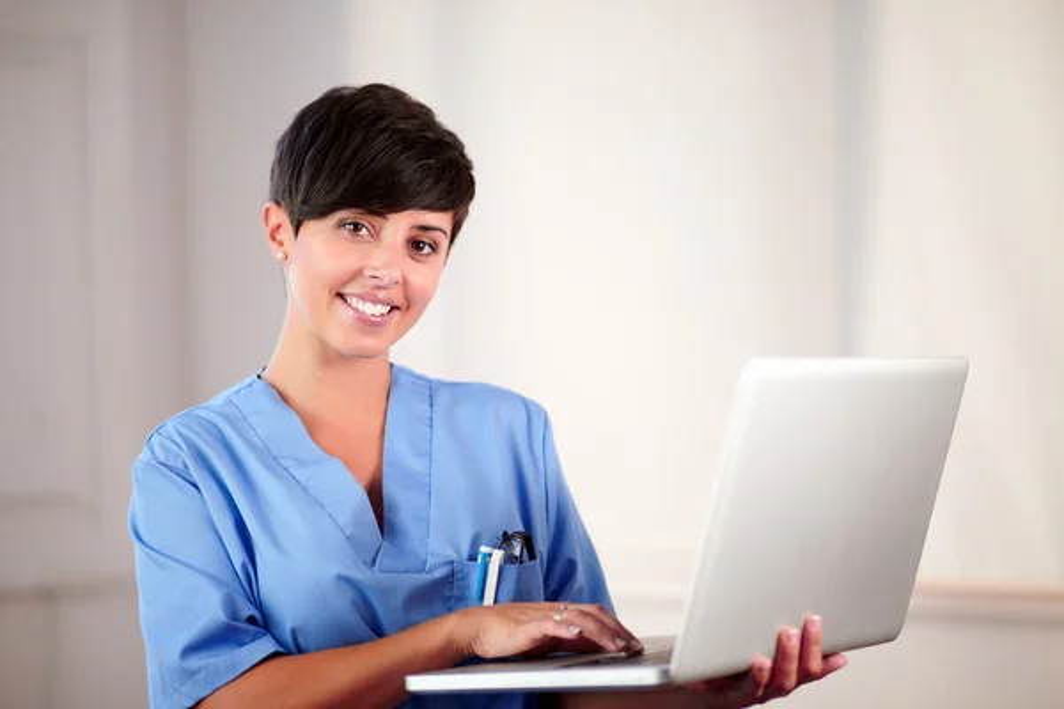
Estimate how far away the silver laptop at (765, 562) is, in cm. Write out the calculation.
Endpoints: (407, 685), (965, 362)
True size ≈ 45.1 cm
Apparent size = √((965 − 407)² + (685 − 362)²) = 645 px
Focal length ≈ 2360 px
Depth = focal length × true size ÷ apparent size = 2360 × 45.1 ÷ 645 = 165.0 cm
